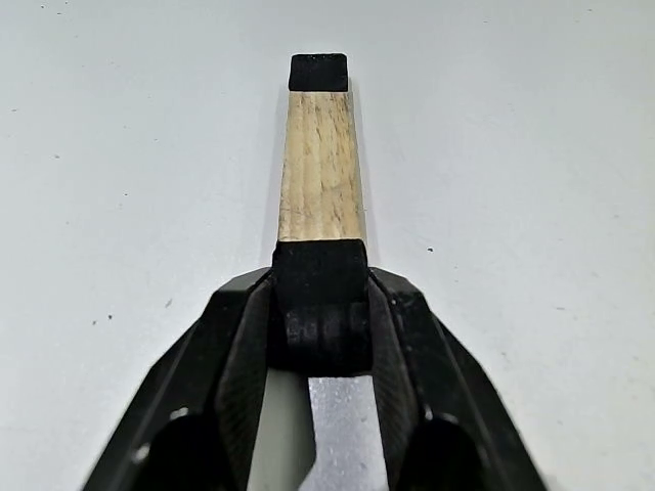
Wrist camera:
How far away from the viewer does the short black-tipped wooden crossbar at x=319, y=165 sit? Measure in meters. Roughly 0.114 m from the viewpoint.
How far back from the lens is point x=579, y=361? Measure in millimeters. 91 mm.
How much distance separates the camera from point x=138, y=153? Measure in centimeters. Roughly 13.5 cm.
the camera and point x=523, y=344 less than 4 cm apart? nope
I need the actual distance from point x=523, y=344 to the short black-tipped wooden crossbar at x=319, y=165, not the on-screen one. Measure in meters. About 0.088 m, straight-line.
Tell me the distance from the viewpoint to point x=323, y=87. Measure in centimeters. That's 13.6 cm.
